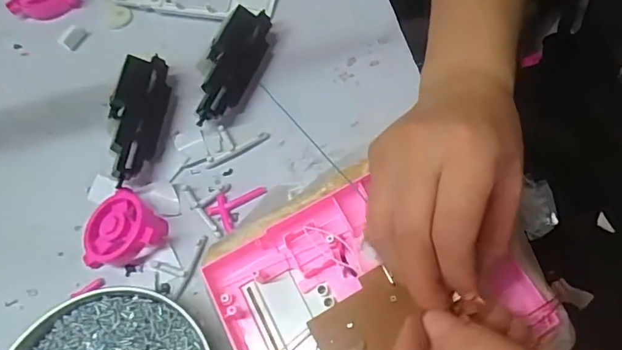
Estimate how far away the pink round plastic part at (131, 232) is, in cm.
32.9
